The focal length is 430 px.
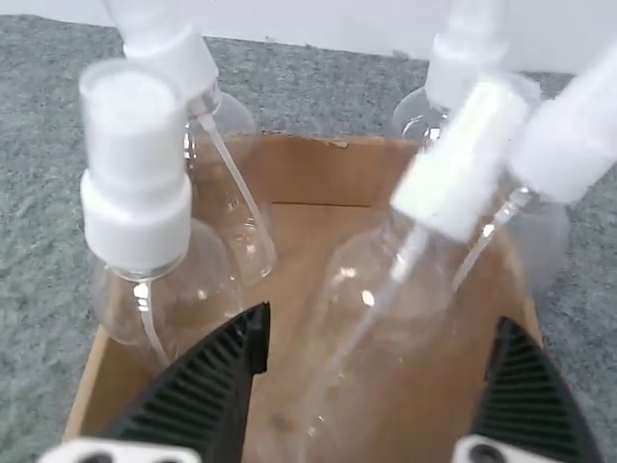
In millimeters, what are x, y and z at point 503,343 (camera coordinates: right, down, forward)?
(43, 26, 101)

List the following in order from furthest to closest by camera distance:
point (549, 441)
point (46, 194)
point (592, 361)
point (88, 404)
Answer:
1. point (46, 194)
2. point (592, 361)
3. point (88, 404)
4. point (549, 441)

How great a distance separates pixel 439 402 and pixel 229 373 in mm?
158

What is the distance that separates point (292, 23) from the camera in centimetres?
36.3

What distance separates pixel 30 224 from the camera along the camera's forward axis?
286mm

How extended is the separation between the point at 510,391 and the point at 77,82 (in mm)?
409

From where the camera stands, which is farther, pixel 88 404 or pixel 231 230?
pixel 231 230

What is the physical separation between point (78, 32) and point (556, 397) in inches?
18.18

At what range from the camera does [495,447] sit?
0.070 metres

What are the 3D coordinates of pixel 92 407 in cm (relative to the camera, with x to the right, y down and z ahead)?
(-8.7, 6.8, 16.9)

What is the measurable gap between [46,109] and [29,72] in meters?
0.061

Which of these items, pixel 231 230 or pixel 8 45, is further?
pixel 8 45

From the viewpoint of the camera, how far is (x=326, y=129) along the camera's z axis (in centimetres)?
33.7

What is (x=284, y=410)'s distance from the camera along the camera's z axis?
0.223 meters

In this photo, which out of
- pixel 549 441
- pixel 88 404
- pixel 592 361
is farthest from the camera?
pixel 592 361

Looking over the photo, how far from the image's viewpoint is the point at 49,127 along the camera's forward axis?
0.339m

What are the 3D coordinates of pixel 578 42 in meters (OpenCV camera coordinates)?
(0.207, -0.150, 0.344)

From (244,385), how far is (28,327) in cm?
20.1

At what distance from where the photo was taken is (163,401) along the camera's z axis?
3.50 inches

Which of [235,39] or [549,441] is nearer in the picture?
[549,441]

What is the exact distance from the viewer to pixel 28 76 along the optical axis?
1.241 ft

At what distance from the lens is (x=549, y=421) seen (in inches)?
3.04

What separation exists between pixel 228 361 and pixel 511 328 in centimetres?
6.9
